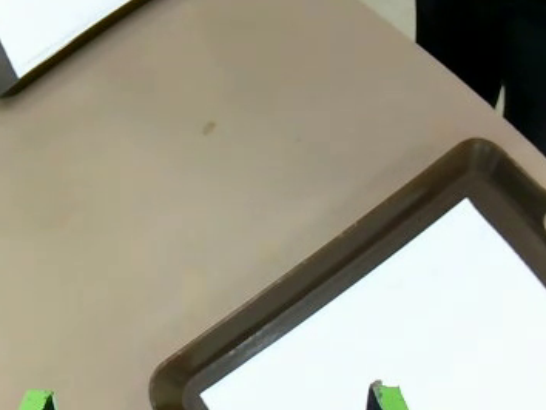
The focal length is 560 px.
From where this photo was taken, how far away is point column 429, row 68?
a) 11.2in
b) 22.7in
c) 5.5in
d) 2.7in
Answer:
b
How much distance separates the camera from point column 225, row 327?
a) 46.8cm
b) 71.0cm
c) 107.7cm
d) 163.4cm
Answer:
a
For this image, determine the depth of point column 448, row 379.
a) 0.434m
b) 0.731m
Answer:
a
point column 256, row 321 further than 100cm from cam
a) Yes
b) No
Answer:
b
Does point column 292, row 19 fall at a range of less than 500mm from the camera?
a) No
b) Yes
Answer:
a
